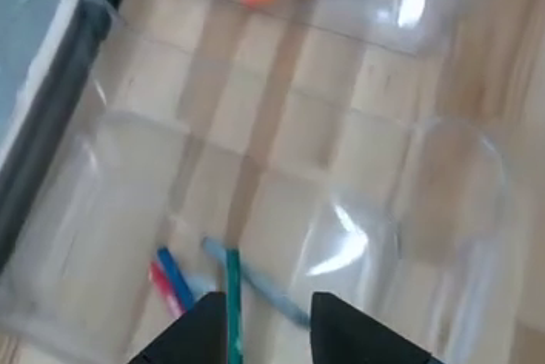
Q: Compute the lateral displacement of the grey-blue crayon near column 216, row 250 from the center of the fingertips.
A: 0.021 metres to the left
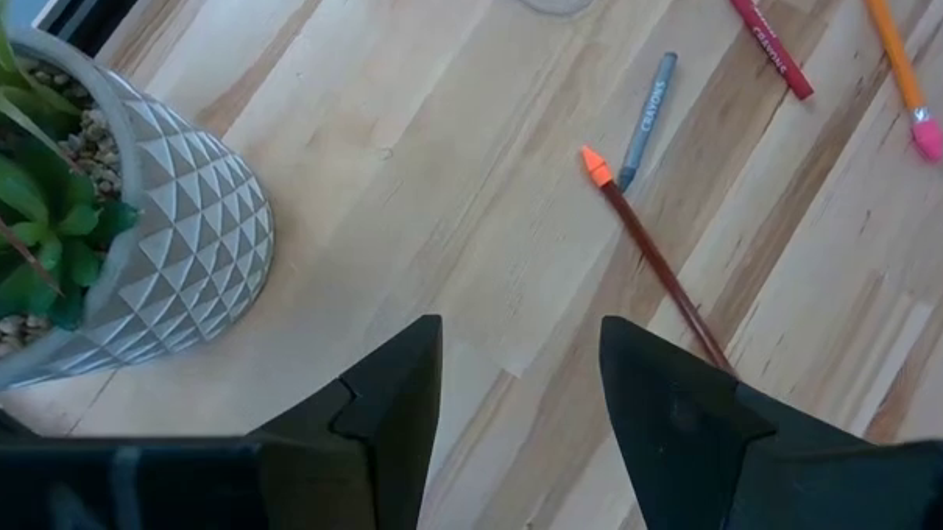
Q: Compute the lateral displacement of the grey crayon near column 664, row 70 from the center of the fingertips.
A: 0.096 metres to the right
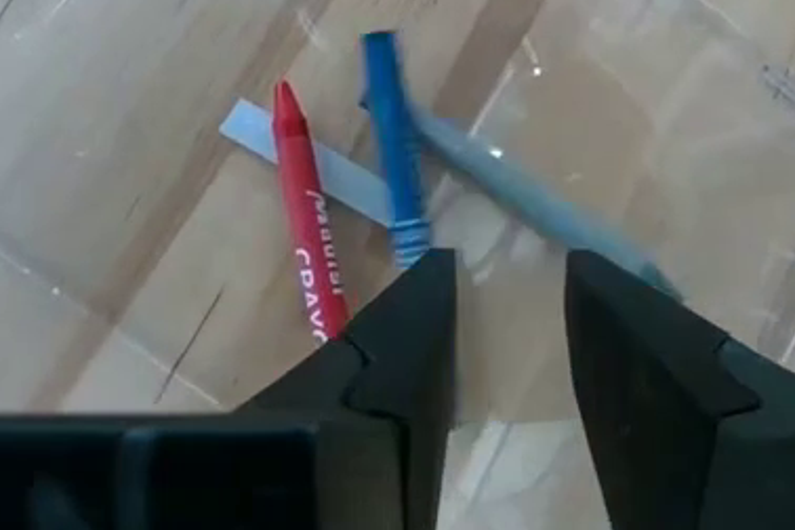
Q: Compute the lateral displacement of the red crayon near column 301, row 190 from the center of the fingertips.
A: 0.045 metres to the left
